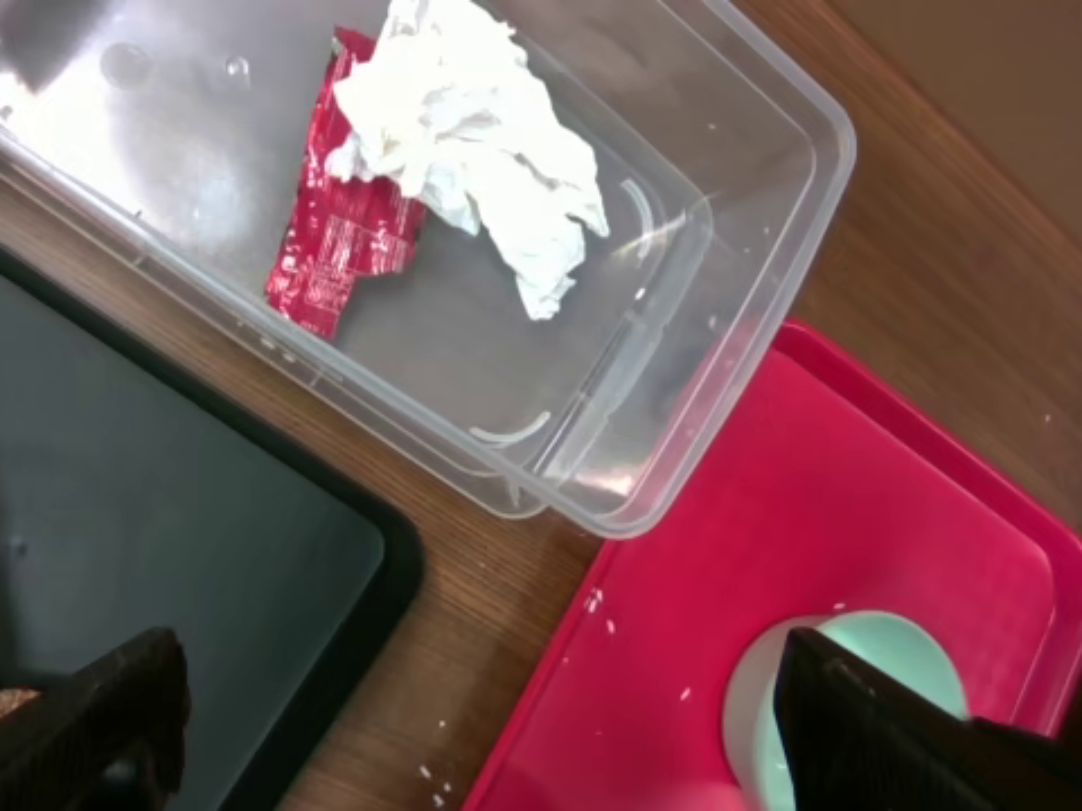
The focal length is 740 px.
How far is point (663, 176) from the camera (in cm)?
35.5
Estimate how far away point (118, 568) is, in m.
0.290
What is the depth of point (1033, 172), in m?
0.441
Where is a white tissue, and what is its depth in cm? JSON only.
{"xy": [445, 102], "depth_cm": 28.7}
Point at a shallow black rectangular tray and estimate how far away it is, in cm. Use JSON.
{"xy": [158, 517], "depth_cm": 29.4}
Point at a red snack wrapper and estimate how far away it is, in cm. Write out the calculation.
Position in the image: (355, 226)
Opposite edges: (301, 174), (425, 207)
Apparent size = √((425 − 301)² + (207 − 174)²) = 128 px
Physical size ≈ 5.2 cm
Distance = focal length × physical size / apparent size = 740 × 5.2 / 128 = 30.1 cm
